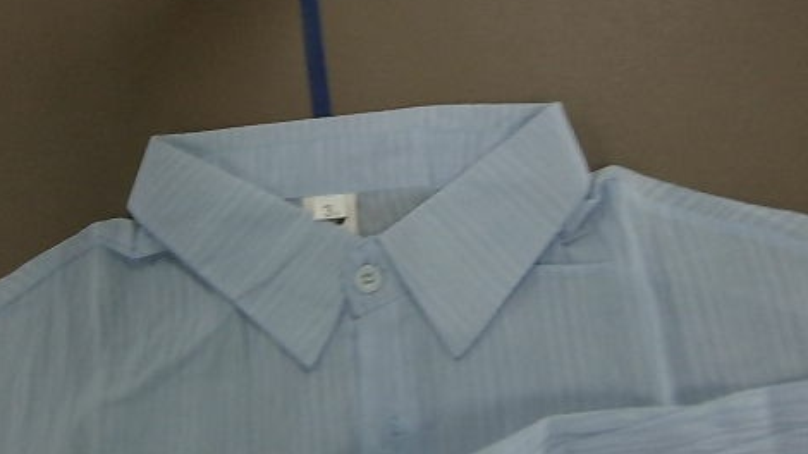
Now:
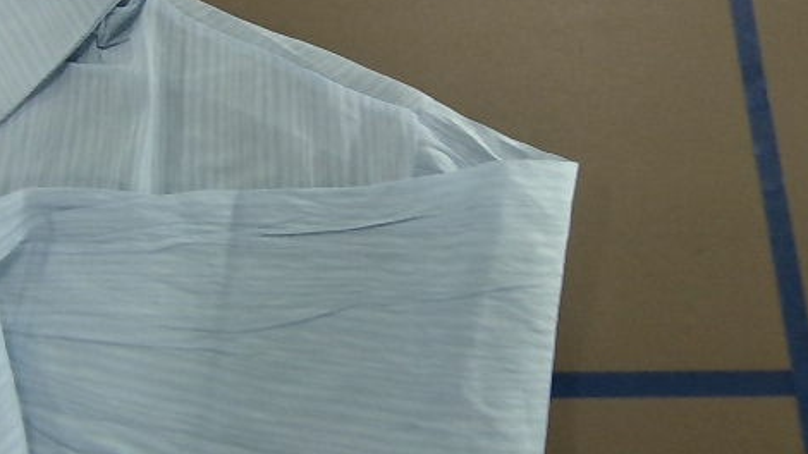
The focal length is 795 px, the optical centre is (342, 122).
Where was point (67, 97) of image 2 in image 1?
[541, 303]
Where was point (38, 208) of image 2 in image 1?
[560, 437]
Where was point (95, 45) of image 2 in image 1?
[559, 243]
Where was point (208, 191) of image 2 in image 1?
[740, 394]
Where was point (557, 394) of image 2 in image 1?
out of view
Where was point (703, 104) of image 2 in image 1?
out of view
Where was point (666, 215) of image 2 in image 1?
out of view
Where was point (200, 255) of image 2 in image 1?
out of view
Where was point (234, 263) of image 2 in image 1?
out of view
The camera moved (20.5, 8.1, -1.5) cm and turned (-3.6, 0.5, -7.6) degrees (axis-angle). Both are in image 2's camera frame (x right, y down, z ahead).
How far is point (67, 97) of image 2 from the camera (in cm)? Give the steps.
Match in image 1: (541, 303)
Lens distortion: small
Corrected for the turn = (541, 303) rotated by (3.6, -0.5, 7.6) degrees = (509, 275)
Shift in x = 509 − 67 = 442 px
Pixels from centre = 509 − 342 = 167 px
Depth = (focal length × move right − pixels from centre × move ahead) / shift = (795 × 20.5 − 167 × (-1.5)) / 442 = (16297.5 − (-250.5)) / 442 = 16548 / 442 = 37.4 cm
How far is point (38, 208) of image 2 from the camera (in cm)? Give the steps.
Match in image 1: (560, 437)
Lens distortion: small
Corrected for the turn = (560, 437) rotated by (3.6, -0.5, 7.6) degrees = (508, 405)
Shift in x = 508 − 38 = 470 px
Pixels from centre = 508 − 342 = 166 px
Depth = (focal length × move right − pixels from centre × move ahead) / shift = (795 × 20.5 − 166 × (-1.5)) / 470 = (16297.5 − (-249)) / 470 = 16546.5 / 470 = 35.2 cm
